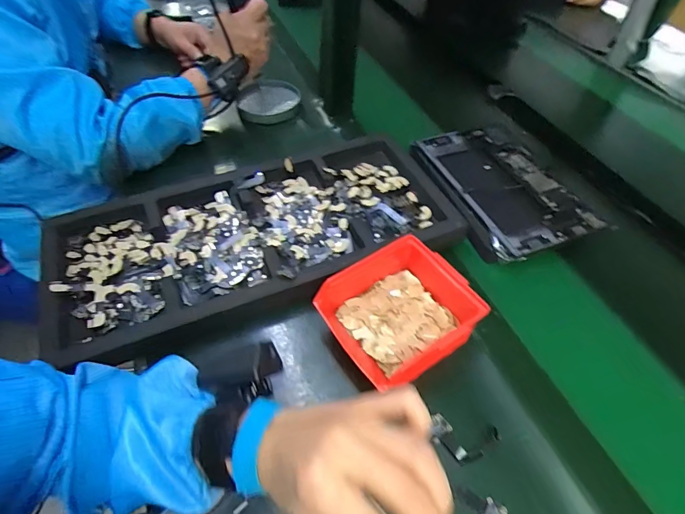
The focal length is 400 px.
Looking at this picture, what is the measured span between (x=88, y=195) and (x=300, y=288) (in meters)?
0.47

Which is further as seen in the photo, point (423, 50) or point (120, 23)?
point (423, 50)

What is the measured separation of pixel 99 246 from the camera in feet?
1.62

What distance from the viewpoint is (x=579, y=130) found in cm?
101.4

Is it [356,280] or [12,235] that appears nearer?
[356,280]

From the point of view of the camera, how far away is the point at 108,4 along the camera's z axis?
838 millimetres

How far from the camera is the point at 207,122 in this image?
27.44 inches

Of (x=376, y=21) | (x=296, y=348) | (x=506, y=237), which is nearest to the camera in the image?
(x=296, y=348)

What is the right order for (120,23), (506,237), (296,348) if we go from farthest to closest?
1. (120,23)
2. (506,237)
3. (296,348)

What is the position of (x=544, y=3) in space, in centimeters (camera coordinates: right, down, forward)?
(56.5, -70.7, 113.0)

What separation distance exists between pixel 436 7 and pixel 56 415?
1.29m

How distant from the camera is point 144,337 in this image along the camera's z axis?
0.41 meters

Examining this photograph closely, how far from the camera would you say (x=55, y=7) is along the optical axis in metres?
0.63

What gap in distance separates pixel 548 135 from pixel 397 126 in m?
0.45

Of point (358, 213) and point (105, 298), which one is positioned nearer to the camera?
point (105, 298)

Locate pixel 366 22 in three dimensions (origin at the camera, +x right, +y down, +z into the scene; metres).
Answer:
(0.069, -0.681, 1.177)

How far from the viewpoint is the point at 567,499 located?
35.3 centimetres

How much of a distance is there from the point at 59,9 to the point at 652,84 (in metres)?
1.15

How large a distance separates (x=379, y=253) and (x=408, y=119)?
0.80m

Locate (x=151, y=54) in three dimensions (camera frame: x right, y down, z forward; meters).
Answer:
(-0.420, -0.446, 0.890)

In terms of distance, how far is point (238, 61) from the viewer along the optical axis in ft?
2.04

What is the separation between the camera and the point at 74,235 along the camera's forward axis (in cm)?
51.0

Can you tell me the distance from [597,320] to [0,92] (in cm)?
84.0
